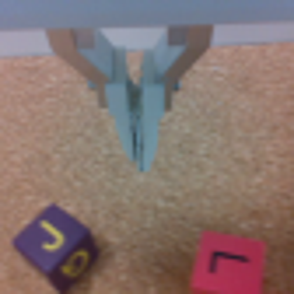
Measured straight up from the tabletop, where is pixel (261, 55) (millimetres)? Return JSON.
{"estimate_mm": 0}
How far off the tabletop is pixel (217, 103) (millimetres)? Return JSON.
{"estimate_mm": 0}
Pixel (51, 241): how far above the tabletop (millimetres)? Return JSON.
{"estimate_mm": 38}
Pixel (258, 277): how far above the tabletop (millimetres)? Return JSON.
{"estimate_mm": 37}
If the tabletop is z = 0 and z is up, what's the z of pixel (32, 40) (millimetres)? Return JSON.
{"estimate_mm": 20}
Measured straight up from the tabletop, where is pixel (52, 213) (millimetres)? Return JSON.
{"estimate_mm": 39}
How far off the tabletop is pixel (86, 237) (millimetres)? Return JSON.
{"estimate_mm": 34}
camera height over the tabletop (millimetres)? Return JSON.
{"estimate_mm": 234}
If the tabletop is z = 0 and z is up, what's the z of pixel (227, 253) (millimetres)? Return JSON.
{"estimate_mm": 37}
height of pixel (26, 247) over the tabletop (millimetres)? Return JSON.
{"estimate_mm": 37}
